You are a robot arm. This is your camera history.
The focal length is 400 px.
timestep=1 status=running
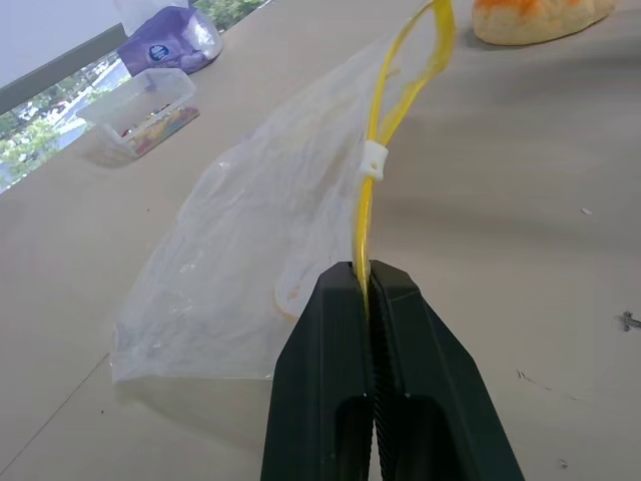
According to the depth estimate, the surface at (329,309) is 7 cm from the camera.
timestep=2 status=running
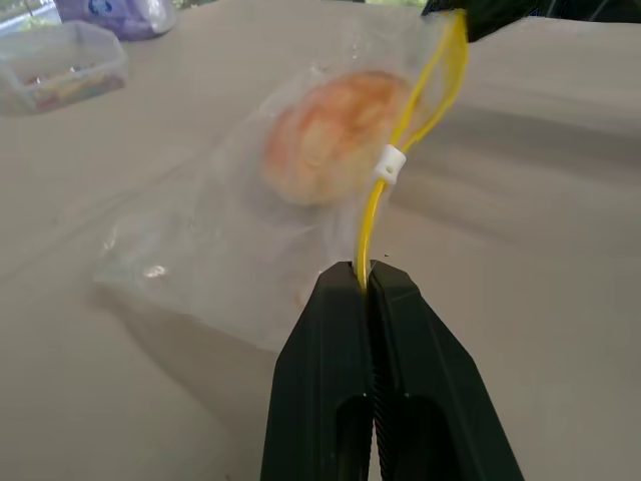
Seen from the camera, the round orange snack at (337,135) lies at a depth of 20 cm.
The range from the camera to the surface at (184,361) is 14 cm.
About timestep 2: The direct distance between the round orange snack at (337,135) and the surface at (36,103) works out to 27 cm.
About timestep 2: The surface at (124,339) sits 15 cm from the camera.
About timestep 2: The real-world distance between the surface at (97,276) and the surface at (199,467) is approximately 10 cm.
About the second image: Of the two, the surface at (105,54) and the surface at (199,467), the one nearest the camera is the surface at (199,467).
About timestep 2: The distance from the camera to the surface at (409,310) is 7 cm.
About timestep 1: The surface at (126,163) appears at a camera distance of 36 cm.
